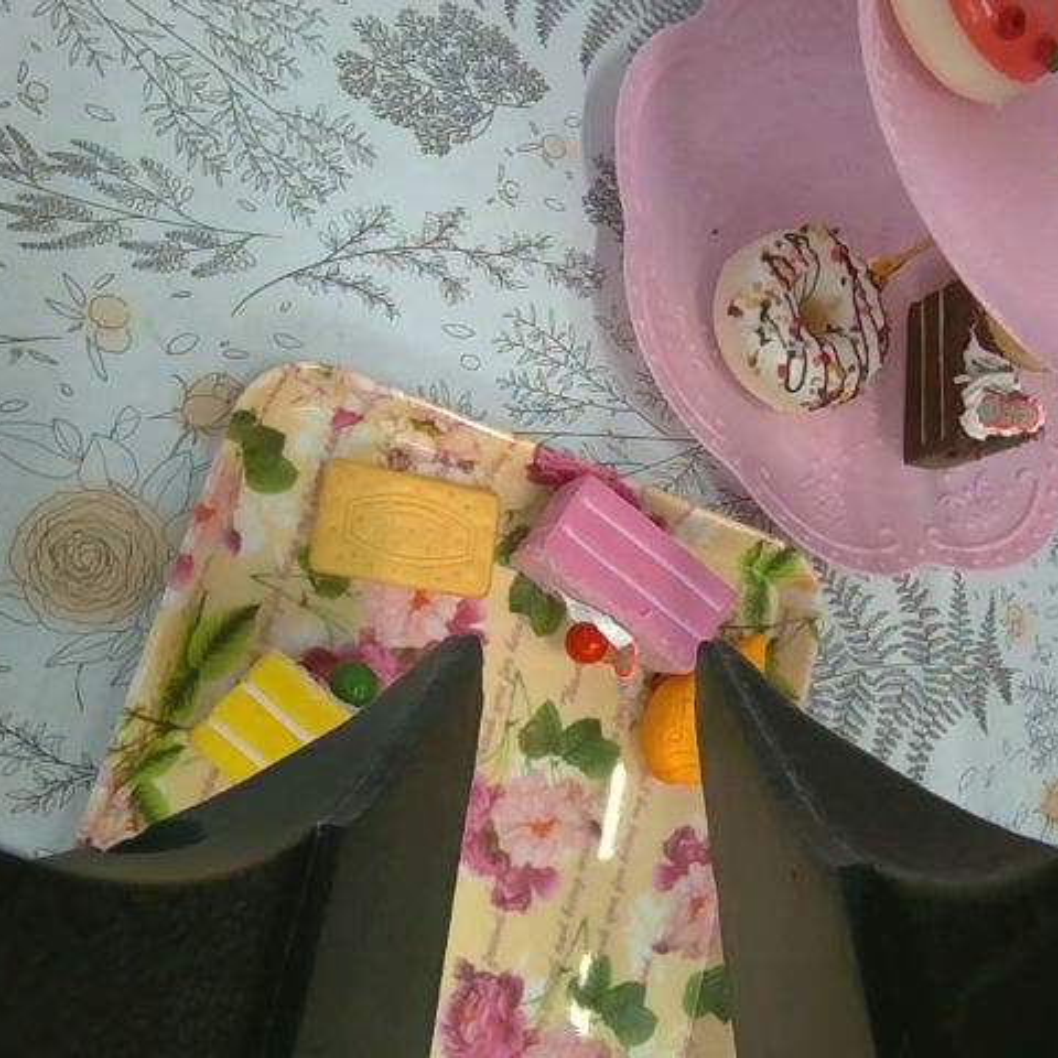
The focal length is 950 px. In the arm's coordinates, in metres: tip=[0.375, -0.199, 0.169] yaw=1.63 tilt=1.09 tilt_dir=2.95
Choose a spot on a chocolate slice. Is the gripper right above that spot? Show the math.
Chocolate slice: at (946, 320)
Going straight down, the gripper lands at: (368, 675)
Error right in the image ≈ 0.218 m
Error up in the image ≈ 0.143 m
Image right, in the arm's axes = (cos(yaw), sin(yaw)) = (cos(1.63), sin(1.63)) = (-0.059, 0.998)
Image up, in the arm's axes = (-sin(yaw), cos(yaw)) = (-0.998, -0.059)
Move = error right * image right + error up * image up = 0.218 * (-0.059, 0.998) + 0.143 * (-0.998, -0.059) = (-0.156, 0.209) m
Target = tip + move = (0.375, -0.199) + (-0.156, 0.209) = (0.219, 0.010) m
Length of the move = sqrt((-0.156)^2 + 0.209^2) = 0.261 m
Lined up (within 0.02 m)? 0.261 >= 0.02, so no
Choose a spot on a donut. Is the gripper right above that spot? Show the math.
Donut: at (803, 329)
Going straight down, the gripper lands at: (368, 675)
Error right in the image ≈ 0.138 m
Error up in the image ≈ 0.122 m
Image right, in the arm's axes = (cos(yaw), sin(yaw)) = (cos(1.63), sin(1.63)) = (-0.059, 0.998)
Image up, in the arm's axes = (-sin(yaw), cos(yaw)) = (-0.998, -0.059)
Move = error right * image right + error up * image up = 0.138 * (-0.059, 0.998) + 0.122 * (-0.998, -0.059) = (-0.130, 0.131) m
Target = tip + move = (0.375, -0.199) + (-0.130, 0.131) = (0.245, -0.068) m
Length of the move = sqrt((-0.130)^2 + 0.131^2) = 0.185 m
Lined up (within 0.02 m)? 0.185 >= 0.02, so no
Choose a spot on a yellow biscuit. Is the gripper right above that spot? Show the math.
Yellow biscuit: at (402, 523)
Going straight down, the gripper lands at: (368, 675)
Error right in the image ≈ 0.006 m
Error up in the image ≈ 0.046 m
Image right, in the arm's axes = (cos(yaw), sin(yaw)) = (cos(1.63), sin(1.63)) = (-0.059, 0.998)
Image up, in the arm's axes = (-sin(yaw), cos(yaw)) = (-0.998, -0.059)
Move = error right * image right + error up * image up = 0.006 * (-0.059, 0.998) + 0.046 * (-0.998, -0.059) = (-0.046, 0.003) m
Target = tip + move = (0.375, -0.199) + (-0.046, 0.003) = (0.329, -0.196) m
Length of the move = sqrt((-0.046)^2 + 0.003^2) = 0.046 m
Lined up (within 0.02 m)? 0.046 >= 0.02, so no
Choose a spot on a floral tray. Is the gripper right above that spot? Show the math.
Floral tray: at (583, 964)
Going straight down, the gripper lands at: (368, 675)
Error right in the image ≈ 0.072 m
Error up in the image ≈ -0.092 m
Image right, in the arm's axes = (cos(yaw), sin(yaw)) = (cos(1.63), sin(1.63)) = (-0.059, 0.998)
Image up, in the arm's axes = (-sin(yaw), cos(yaw)) = (-0.998, -0.059)
Move = error right * image right + error up * image up = 0.072 * (-0.059, 0.998) + (-0.092) * (-0.998, -0.059) = (0.088, 0.077) m
Target = tip + move = (0.375, -0.199) + (0.088, 0.077) = (0.463, -0.122) m
Length of the move = sqrt(0.088^2 + 0.077^2) = 0.117 m
Lined up (within 0.02 m)? 0.117 >= 0.02, so no
